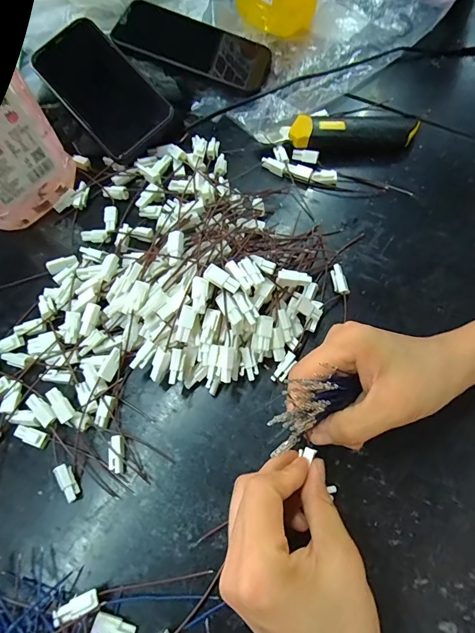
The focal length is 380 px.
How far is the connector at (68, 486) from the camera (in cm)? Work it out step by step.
Opposite edges: (59, 465), (75, 501)
Real span across the line of sight ≈ 2.7 cm
Span in pixels = √((75 - 59)² + (501 - 465)²) = 39 px
Distance from the camera = focal length × real span / span in pixels = 380 × 2.7 / 39 = 26.3 cm
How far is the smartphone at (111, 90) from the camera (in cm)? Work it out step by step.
Opposite edges: (53, 36), (154, 145)
Real span across the line of sight ≈ 14.5 cm
Span in pixels = √((154 - 53)² + (145 - 36)²) = 149 px
Distance from the camera = focal length × real span / span in pixels = 380 × 14.5 / 149 = 37.0 cm
